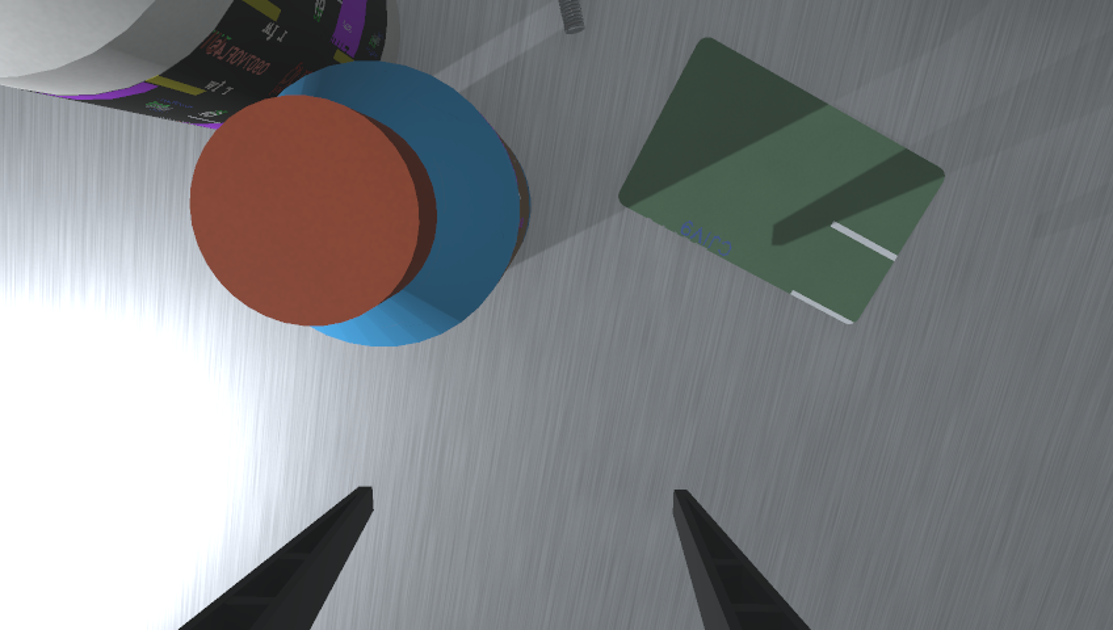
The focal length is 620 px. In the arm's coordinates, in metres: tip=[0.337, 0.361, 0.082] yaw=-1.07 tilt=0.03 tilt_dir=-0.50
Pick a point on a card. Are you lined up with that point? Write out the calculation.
Card: at (778, 181)
Where the gripper would land: (532, 400)
Error right in the picture ~ 0.076 m
Error up in the picture ~ 0.069 m
Picture right, in the arm's axes = (cos(yaw), sin(yaw)) = (cos(-1.07), sin(-1.07)) = (0.480, -0.877)
Picture up, in the arm's axes = (-sin(yaw), cos(yaw)) = (0.877, 0.480)
Move = error right * picture right + error up * picture up = 0.076 * (0.480, -0.877) + 0.069 * (0.877, 0.480) = (0.097, -0.034) m
Goal = tip + move = (0.337, 0.361) + (0.097, -0.034) = (0.434, 0.327) m
Distance to move = sqrt(0.097**2 + (-0.034)**2) = 0.103 m
Lined up (within 0.02 m)? 0.103 >= 0.02, so no
